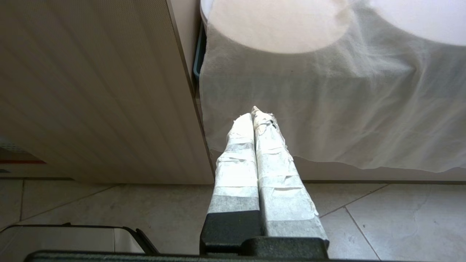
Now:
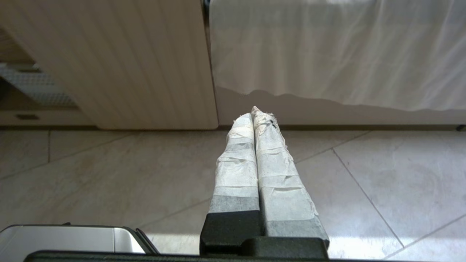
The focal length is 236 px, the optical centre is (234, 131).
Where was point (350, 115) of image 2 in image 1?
[366, 173]
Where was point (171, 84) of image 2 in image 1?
[157, 149]
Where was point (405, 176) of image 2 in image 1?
[430, 244]
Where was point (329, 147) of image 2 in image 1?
[341, 205]
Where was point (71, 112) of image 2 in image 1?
[47, 164]
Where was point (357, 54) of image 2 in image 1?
[384, 125]
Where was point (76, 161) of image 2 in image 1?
[53, 218]
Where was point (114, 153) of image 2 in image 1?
[97, 208]
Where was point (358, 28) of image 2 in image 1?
[388, 101]
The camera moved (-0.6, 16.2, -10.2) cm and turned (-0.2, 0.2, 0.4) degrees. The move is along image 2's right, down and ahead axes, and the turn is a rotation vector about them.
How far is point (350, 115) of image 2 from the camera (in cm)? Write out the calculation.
Same point in image 1: (366, 173)
Lens distortion: small
Without the rotation = (366, 173) rotated by (0.2, -0.2, -0.4) degrees = (365, 171)
Shift in y = 171 - 115 = 56 px
Pixels from centre = 171 - 131 = 40 px
Depth = (focal length * move down - pixels from centre * move ahead) / shift = (236 * 16.2 - 40 * (-10.2)) / 56 = (3823.2 - (-408)) / 56 = 4231.2 / 56 = 75.6 cm
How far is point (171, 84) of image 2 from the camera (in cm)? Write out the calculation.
Same point in image 1: (157, 149)
Lens distortion: small
Without the rotation = (157, 149) rotated by (0.2, -0.2, -0.4) degrees = (156, 149)
Shift in y = 149 - 84 = 65 px
Pixels from centre = 149 - 131 = 18 px
Depth = (focal length * move down - pixels from centre * move ahead) / shift = (236 * 16.2 - 18 * (-10.2)) / 65 = (3823.2 - (-183.6)) / 65 = 4006.8 / 65 = 61.6 cm
